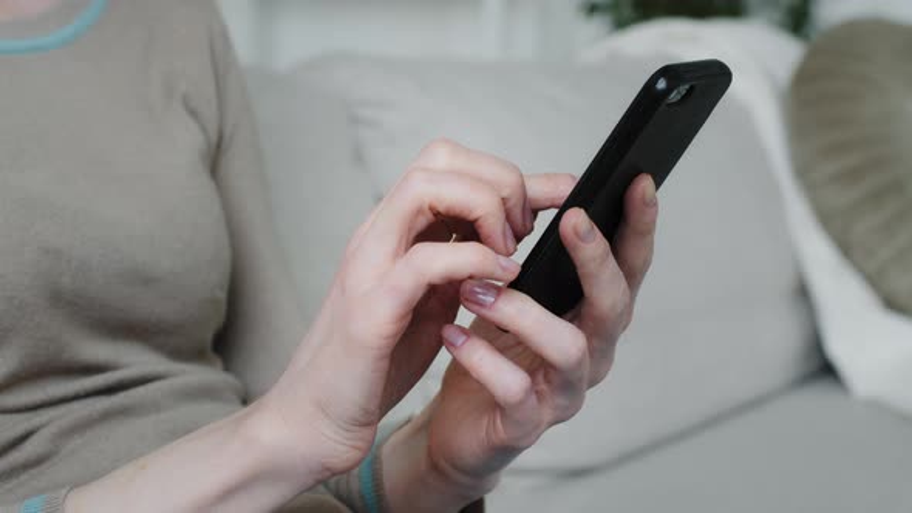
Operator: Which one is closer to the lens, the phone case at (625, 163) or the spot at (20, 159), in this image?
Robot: The phone case at (625, 163) is nearer.
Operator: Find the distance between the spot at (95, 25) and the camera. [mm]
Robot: About 922mm.
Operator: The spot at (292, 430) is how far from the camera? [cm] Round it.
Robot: Estimated at 67cm.
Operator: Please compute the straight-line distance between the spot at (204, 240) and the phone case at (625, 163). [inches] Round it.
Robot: Close to 12in.
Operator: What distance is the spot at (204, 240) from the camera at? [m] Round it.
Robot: Somewhere near 0.88m.
